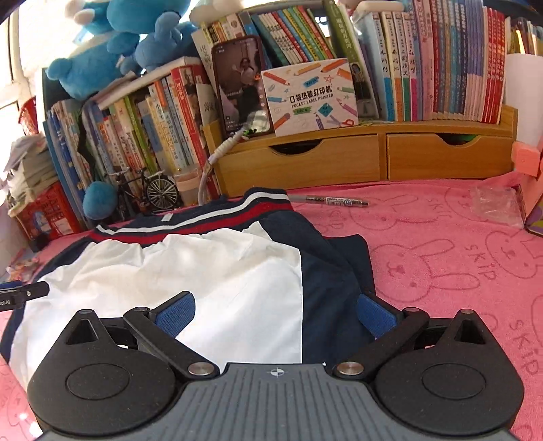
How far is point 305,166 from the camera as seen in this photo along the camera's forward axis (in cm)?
34.8

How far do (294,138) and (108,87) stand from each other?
0.344 metres

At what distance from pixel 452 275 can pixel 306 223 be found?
147mm

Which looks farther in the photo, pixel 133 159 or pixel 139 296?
pixel 133 159

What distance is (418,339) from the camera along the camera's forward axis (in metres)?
0.075

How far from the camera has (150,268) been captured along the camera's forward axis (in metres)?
0.214

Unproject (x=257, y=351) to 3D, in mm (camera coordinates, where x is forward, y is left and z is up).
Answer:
(139, 12, -70)

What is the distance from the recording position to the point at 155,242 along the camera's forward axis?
28.3cm

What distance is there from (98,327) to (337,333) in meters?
0.127

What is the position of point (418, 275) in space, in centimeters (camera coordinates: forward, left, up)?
(20.1, -12.7, -3.8)

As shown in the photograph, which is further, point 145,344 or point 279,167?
point 279,167

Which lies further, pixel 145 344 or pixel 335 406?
pixel 145 344

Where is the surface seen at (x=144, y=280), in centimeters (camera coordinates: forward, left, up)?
(20.4, 11.8, -4.1)

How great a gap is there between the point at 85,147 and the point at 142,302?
391 mm

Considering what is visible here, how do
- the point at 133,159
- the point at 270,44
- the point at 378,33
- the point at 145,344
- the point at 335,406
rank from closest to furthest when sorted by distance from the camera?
the point at 335,406 < the point at 145,344 < the point at 378,33 < the point at 270,44 < the point at 133,159

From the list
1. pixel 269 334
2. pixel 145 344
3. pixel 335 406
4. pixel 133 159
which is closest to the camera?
pixel 335 406

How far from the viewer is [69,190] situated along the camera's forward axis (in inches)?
16.02

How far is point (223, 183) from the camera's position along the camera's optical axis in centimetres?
39.1

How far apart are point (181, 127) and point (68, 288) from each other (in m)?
0.306

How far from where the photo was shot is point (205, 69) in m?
0.344

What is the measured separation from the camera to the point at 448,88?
0.277 meters

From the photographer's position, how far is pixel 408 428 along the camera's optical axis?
3.4cm

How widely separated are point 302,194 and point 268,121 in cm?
12.2
